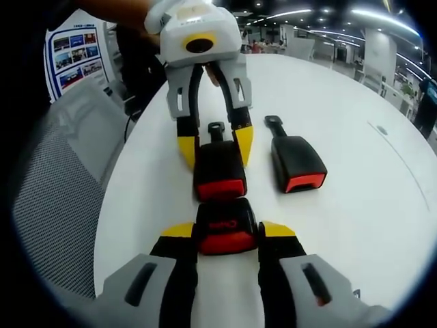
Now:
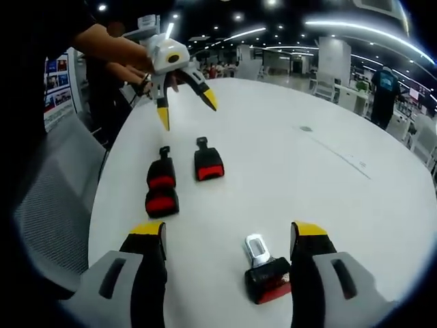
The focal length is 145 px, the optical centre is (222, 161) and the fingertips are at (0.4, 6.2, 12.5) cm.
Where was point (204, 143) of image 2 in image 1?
[278, 126]
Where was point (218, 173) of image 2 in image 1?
[313, 185]
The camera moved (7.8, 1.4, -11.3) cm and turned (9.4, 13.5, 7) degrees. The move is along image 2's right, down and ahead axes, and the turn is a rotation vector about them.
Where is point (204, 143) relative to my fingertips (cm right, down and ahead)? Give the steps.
In image 1: (278, 126)
Lens distortion: too large to triangulate
Depth ~ 36.1 cm
Right of the camera = (x - centre x) * depth / focal length = (204 - 222) * 36.1 / 145 = -4.5 cm
Down from the camera = (y - centre y) * depth / focal length = (143 - 161) * 36.1 / 145 = -4.5 cm
From the fingertips = (right, down, depth) - fingertips = (-4.5, -4.5, 36.1) - (0.4, 6.2, 12.5) = (-4.9, -10.7, 23.6) cm
Between the fingers? no
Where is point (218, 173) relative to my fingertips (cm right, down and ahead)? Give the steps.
In image 1: (313, 185)
Lens distortion: too large to triangulate
Depth ~ 26.2 cm
Right of the camera = (x - centre x) * depth / focal length = (218 - 222) * 26.2 / 145 = -0.7 cm
Down from the camera = (y - centre y) * depth / focal length = (173 - 161) * 26.2 / 145 = 2.2 cm
From the fingertips = (right, down, depth) - fingertips = (-0.7, 2.2, 26.2) - (0.4, 6.2, 12.5) = (-1.1, -4.0, 13.7) cm
Between the fingers? no
